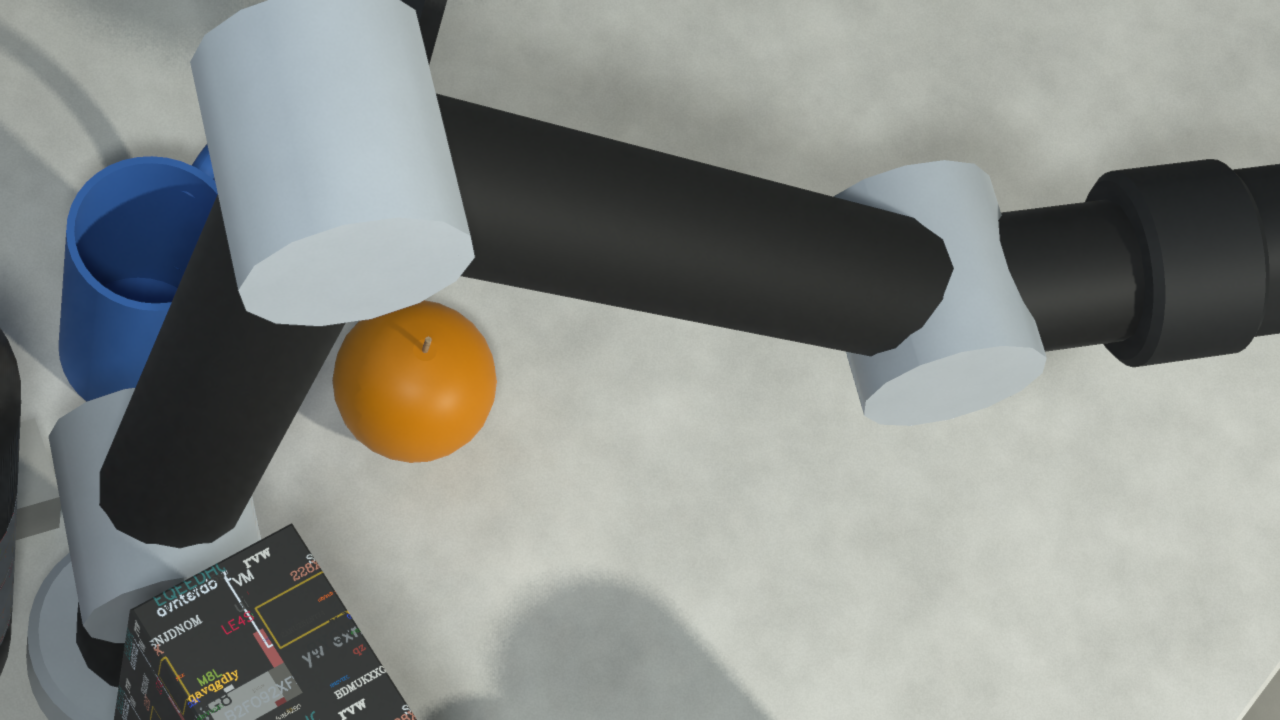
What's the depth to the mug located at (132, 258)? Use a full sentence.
The z-distance from the camera to the mug located at (132, 258) is 1.2m.
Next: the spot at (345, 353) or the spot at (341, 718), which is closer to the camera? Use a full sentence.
From the camera's viewpoint, the closer of the spot at (345, 353) and the spot at (341, 718) is the spot at (341, 718).
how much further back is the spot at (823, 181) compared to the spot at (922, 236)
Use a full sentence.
How much farther the spot at (823, 181) is than the spot at (922, 236) from the camera: 0.3m.
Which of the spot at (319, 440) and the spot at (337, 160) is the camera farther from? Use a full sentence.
Of the spot at (319, 440) and the spot at (337, 160), the one sitting further away is the spot at (319, 440).
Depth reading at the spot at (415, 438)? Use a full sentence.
The spot at (415, 438) lies at roughly 1.2m from the camera.
